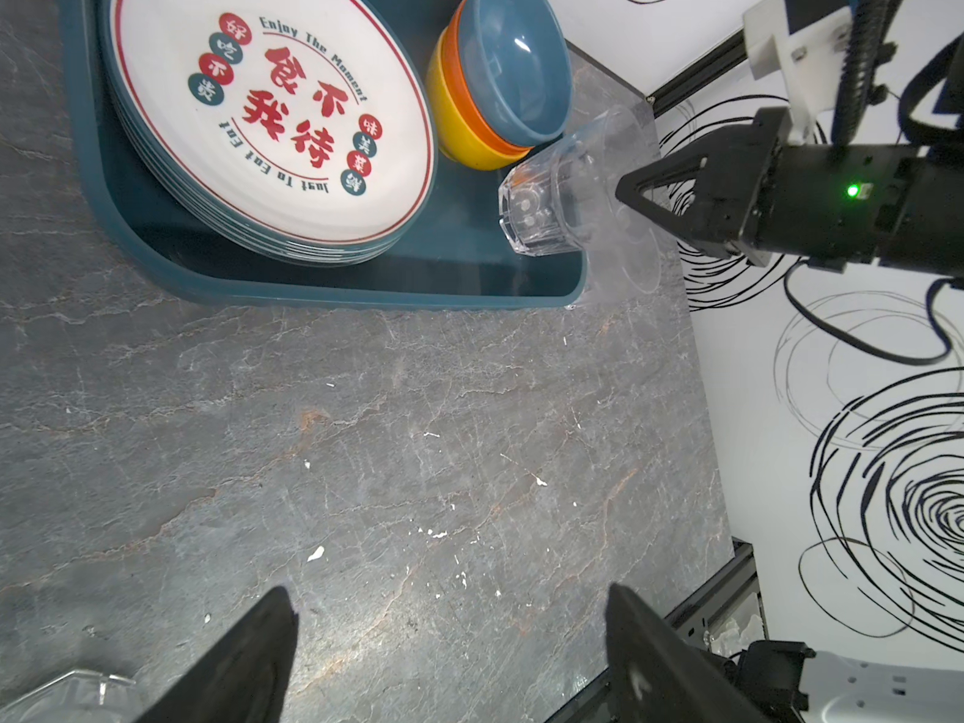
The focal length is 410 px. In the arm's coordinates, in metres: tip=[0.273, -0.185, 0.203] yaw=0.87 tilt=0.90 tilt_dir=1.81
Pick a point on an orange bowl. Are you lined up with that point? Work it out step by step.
Orange bowl: pixel (478, 124)
Where the gripper would land if lowered straight down: (251, 521)
Gap right in the picture ≈ 0.121 m
Gap up in the picture ≈ 0.274 m
Picture right, in the arm's axes = (cos(yaw), sin(yaw)) = (cos(0.87), sin(0.87)) = (0.645, 0.764)
Picture up, in the arm's axes = (-sin(yaw), cos(yaw)) = (-0.764, 0.645)
Move = gap right × picture right + gap up × picture up = 0.121 × (0.645, 0.764) + 0.274 × (-0.764, 0.645) = (-0.131, 0.269) m
Target = tip + move = (0.273, -0.185) + (-0.131, 0.269) = (0.142, 0.084) m
Length of the move = √((-0.131)² + 0.269²) = 0.299 m
Lined up (within 0.02 m)? 0.299 ≥ 0.02, so no
